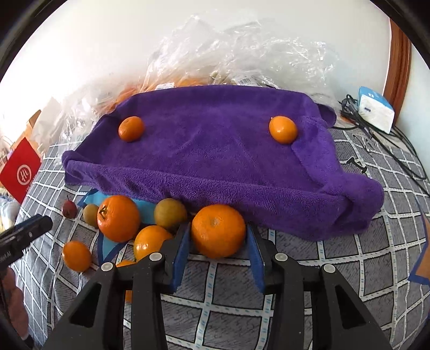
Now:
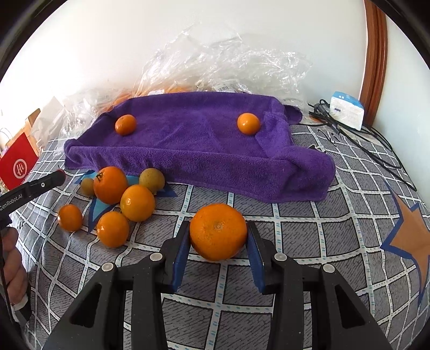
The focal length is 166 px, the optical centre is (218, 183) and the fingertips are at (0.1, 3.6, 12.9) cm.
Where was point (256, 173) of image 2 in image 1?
[308, 212]
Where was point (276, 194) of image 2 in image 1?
[323, 232]
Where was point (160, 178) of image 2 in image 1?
[181, 211]
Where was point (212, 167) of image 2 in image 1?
[253, 203]
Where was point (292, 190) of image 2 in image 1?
[340, 226]
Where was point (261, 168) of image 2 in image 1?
[314, 207]
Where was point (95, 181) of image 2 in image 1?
[98, 214]
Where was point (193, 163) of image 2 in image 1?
[227, 197]
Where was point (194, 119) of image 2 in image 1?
[214, 120]
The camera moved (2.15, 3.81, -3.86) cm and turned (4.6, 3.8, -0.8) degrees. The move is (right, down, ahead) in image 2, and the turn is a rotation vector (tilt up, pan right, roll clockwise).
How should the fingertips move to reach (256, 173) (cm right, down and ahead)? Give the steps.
Match in image 1: (308, 212)
Lens distortion: noticeable, but triangulation still works here
Without the rotation = (308, 212) rotated by (-4.6, -3.8, 0.8) degrees = (295, 226)
Shift in y = 226 - 173 = 53 px
Pixels from centre = 226 - 183 = 43 px
Depth = (focal length * move down - pixels from centre * move ahead) / shift = (166 * 3.81 - 43 * (-3.86)) / 53 = (632.46 - (-165.98)) / 53 = 798.44 / 53 = 15.1 cm
Right of the camera = (x - centre x) * depth / focal length = (256 - 218) * 15.1 / 166 = 3.5 cm
Down from the camera = (y - centre y) * depth / focal length = (173 - 183) * 15.1 / 166 = -0.9 cm
From the fingertips = (right, down, depth) - fingertips = (3.5, -0.9, 15.1) - (0.1, 3.6, 12.9) = (3.4, -4.5, 2.2) cm
Between the fingers? no
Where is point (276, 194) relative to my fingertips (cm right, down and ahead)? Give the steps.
Match in image 1: (323, 232)
Lens distortion: too large to triangulate
Depth by eye ~ 14.6 cm
Right of the camera ~ 5.3 cm
Down from the camera ~ 1.0 cm
From the fingertips = (right, down, depth) - fingertips = (5.3, 1.0, 14.6) - (0.1, 3.6, 12.9) = (5.2, -2.6, 1.7) cm
Between the fingers? no
